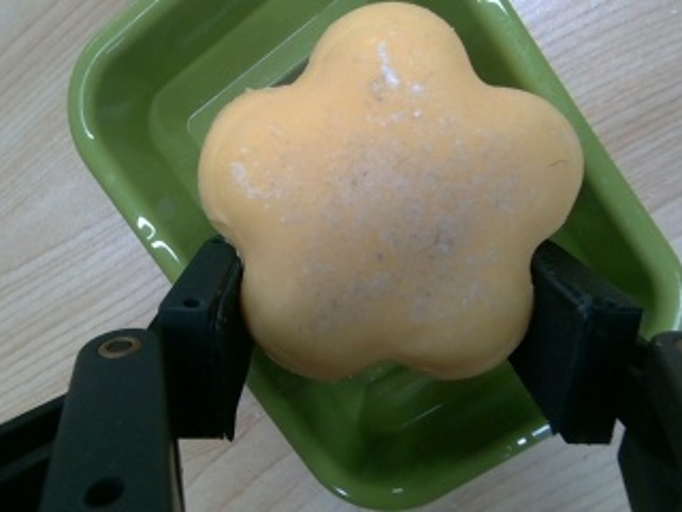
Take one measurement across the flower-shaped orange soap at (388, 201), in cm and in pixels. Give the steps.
True size ≈ 5.8 cm
Endpoints: (270, 355), (482, 82)
Apparent size = √((482 - 270)² + (355 - 82)²) = 346 px
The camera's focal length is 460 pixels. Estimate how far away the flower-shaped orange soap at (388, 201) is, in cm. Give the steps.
Depth = focal length · true size / apparent size = 460 · 5.8 / 346 = 7.7 cm
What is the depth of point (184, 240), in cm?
10.0
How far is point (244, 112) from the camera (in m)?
0.077
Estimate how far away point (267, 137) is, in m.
0.074
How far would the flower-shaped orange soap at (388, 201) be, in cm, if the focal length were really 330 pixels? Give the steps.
Depth = focal length · true size / apparent size = 330 · 5.8 / 346 = 5.5 cm
